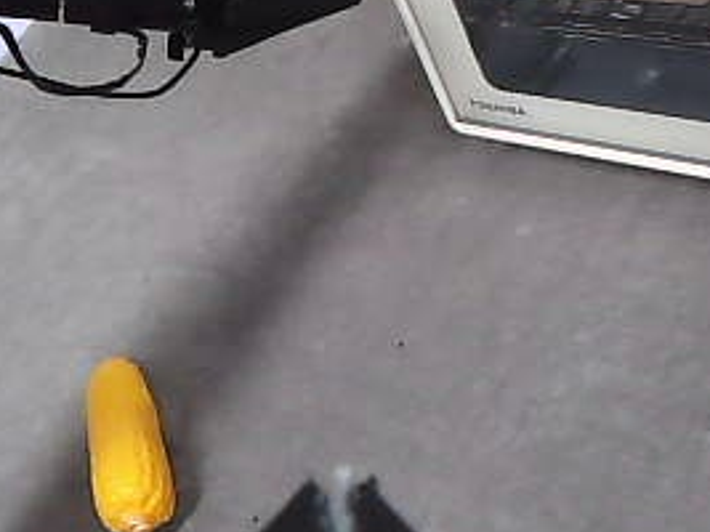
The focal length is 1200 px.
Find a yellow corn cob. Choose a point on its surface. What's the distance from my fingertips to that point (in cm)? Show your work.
Where the fingertips would meet: pixel (344, 509), depth ≈ 13.4 cm
Yellow corn cob: pixel (126, 442), depth ≈ 70.4 cm
Forward = object depth − fingertip depth = 70.4 − 13.4 = 57.0 cm
Right of the fingertips ≈ -12.9 cm
Down from the fingertips ≈ 7.1 cm
Straight-line distance = √(forward² + right² + down²) = √(57.0² + (-12.9)² + 7.1²) = 58.9 cm
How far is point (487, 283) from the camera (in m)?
0.73
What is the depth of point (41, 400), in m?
0.81
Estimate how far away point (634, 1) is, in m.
0.61
